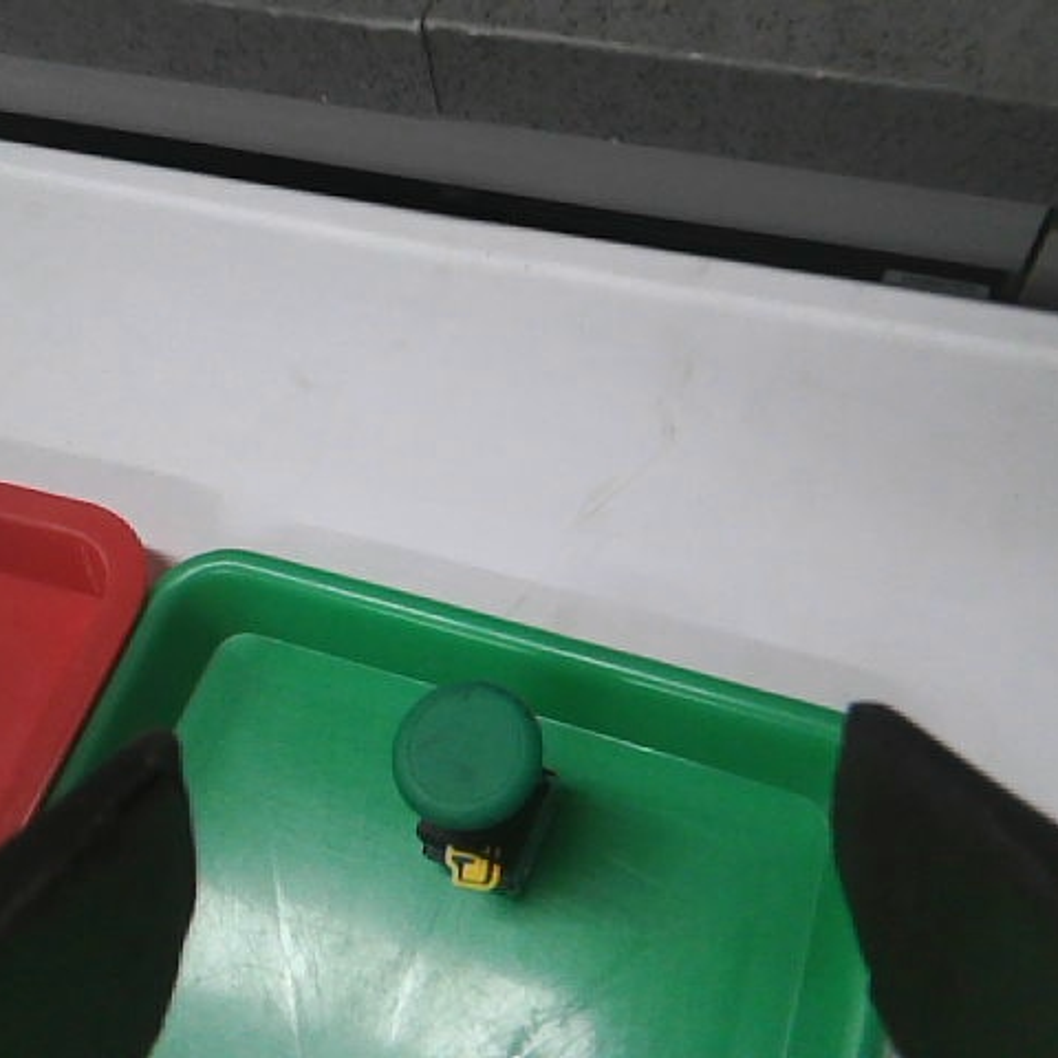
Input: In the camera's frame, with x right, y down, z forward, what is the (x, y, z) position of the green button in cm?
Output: (-0.7, 5.9, 27.1)
